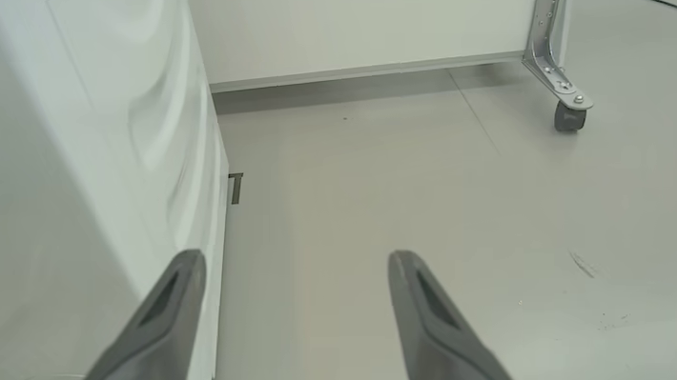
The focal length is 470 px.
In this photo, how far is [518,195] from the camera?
2.438 feet

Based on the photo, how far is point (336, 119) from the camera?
931 mm

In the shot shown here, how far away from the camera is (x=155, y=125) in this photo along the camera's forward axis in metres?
0.419

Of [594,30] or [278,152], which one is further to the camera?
[594,30]

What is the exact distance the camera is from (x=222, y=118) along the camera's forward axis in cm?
94.7

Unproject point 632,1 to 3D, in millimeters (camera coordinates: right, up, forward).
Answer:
(724, 463, 1317)

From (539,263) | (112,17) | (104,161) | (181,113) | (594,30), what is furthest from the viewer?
(594,30)

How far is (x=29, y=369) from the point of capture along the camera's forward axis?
1.123 feet

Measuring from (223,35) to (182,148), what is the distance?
15.51 inches

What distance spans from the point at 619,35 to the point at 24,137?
125.4 cm

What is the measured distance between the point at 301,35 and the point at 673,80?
718mm

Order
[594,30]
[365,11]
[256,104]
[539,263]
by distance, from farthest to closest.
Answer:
1. [594,30]
2. [256,104]
3. [365,11]
4. [539,263]

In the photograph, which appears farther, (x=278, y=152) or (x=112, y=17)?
(x=278, y=152)

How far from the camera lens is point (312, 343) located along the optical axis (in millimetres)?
536

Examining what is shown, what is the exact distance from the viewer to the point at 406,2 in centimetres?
84.5

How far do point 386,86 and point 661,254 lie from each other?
580mm

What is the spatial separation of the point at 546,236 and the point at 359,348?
315mm

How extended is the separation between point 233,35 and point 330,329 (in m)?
0.541

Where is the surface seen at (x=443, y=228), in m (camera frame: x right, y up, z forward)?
(0.147, -0.055, 0.692)

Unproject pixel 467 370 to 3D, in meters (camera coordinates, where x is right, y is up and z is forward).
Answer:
(0.024, -0.034, 0.088)

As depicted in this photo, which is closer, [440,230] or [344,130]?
[440,230]

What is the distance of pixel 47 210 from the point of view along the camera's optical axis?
25.4 cm

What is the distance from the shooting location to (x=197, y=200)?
1.747ft
